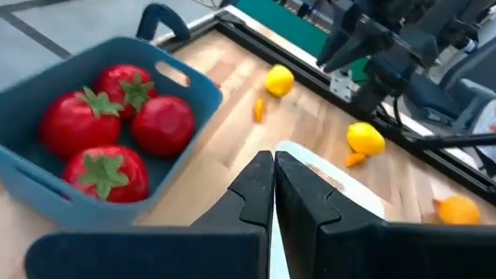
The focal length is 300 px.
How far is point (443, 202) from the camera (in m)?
0.514
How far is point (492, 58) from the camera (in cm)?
226.1
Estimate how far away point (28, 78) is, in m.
0.246
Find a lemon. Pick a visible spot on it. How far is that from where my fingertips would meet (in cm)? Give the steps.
Where the fingertips would meet: pixel (276, 167), depth ≈ 11.0 cm
Lemon: pixel (280, 75), depth ≈ 55.1 cm
Forward = object depth - fingertip depth = 55.1 - 11.0 = 44.1 cm
Right of the fingertips ≈ 4.8 cm
Down from the fingertips ≈ -8.9 cm
Distance = √(forward² + right² + down²) = √(44.1² + 4.8² + (-8.9)²) = 45.2 cm
